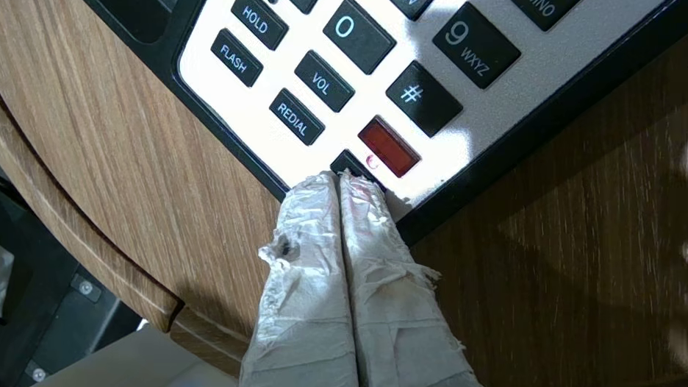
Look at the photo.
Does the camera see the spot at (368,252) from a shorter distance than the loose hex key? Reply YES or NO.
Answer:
no loose hex key in view
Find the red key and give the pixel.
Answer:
(388,147)
